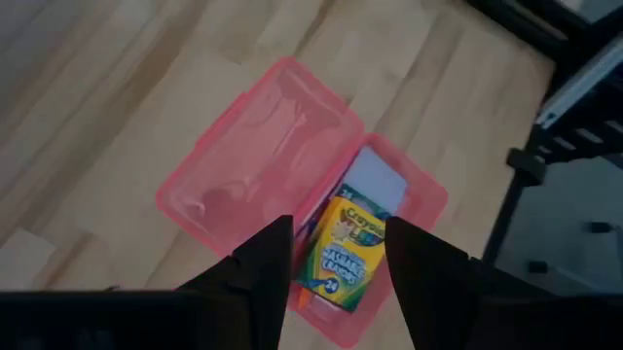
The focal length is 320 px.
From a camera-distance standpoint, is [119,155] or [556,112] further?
[556,112]

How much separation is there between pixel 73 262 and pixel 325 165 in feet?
0.922

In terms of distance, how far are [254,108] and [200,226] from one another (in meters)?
0.147

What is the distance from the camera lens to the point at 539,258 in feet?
4.391

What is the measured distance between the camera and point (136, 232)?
1.074ft

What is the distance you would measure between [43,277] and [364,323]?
1.078ft

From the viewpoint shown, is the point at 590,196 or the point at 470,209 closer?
the point at 470,209

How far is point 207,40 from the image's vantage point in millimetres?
373

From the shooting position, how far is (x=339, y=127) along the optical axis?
388mm

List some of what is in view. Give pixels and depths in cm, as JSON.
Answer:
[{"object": "yellow-green crayon box", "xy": [347, 255], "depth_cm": 32.6}, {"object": "pale notepad", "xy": [376, 182], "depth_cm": 37.3}]

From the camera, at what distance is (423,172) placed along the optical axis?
40.2 centimetres

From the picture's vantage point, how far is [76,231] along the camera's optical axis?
1.041ft

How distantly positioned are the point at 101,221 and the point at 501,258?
0.476 meters

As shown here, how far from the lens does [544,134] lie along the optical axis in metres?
0.452

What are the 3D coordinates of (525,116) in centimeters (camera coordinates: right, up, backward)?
(30.5, 8.9, -45.0)

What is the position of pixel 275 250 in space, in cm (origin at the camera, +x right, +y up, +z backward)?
(-0.9, -1.8, -7.7)

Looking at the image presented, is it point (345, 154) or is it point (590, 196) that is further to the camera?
point (590, 196)

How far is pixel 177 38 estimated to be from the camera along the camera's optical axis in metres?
0.367
